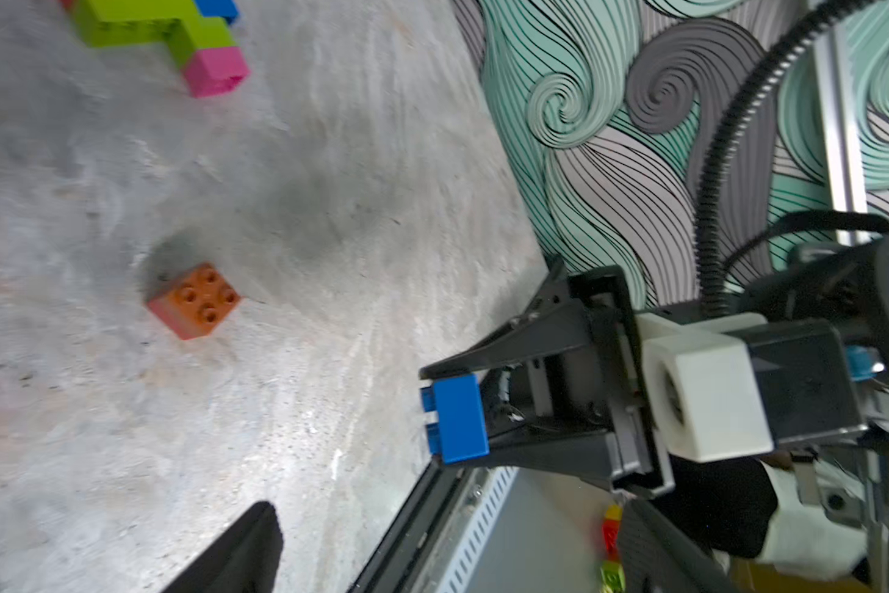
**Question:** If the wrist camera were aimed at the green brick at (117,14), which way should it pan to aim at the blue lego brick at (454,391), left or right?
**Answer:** Right

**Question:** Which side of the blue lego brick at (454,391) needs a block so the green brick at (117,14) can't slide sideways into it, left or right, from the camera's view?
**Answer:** Left

